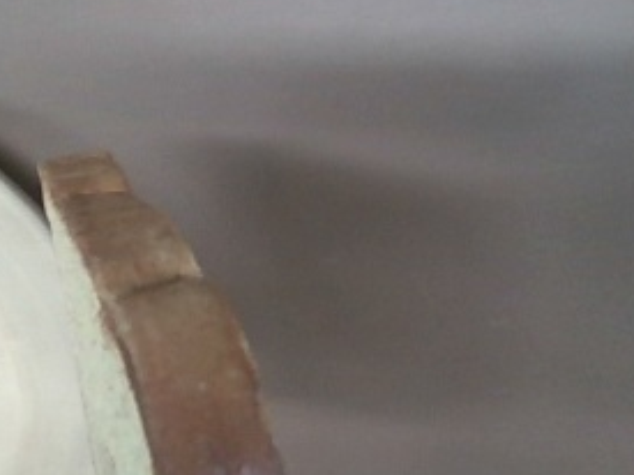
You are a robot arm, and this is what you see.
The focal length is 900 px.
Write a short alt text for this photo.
A close-up of a curved brown edge with a pale side, against a blurry grey background.
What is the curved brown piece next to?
It is next to a smooth whitish object on its left.
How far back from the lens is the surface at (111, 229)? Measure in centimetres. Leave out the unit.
16.2
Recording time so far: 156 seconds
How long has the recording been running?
The recording has been running for 156 seconds.
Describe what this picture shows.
It shows a curved, brown, crust-like piece with a pale greenish-white side at the lower left, beside something whitish, with a blurred grey surface filling the rest of the view.
